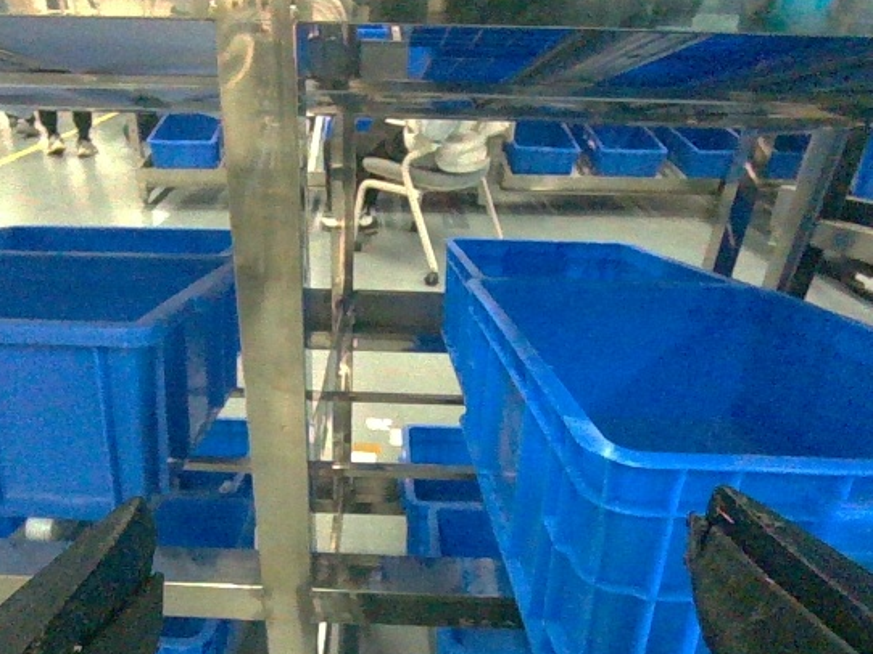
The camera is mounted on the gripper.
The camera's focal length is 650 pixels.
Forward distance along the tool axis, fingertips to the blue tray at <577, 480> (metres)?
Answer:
0.184 metres
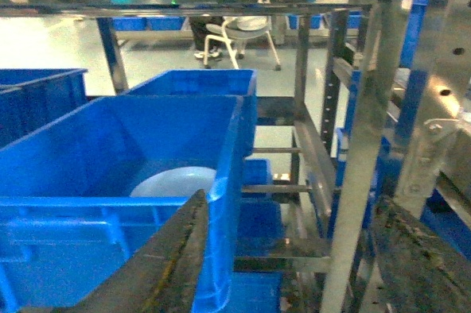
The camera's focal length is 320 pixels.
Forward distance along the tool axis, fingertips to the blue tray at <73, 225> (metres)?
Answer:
0.147 metres
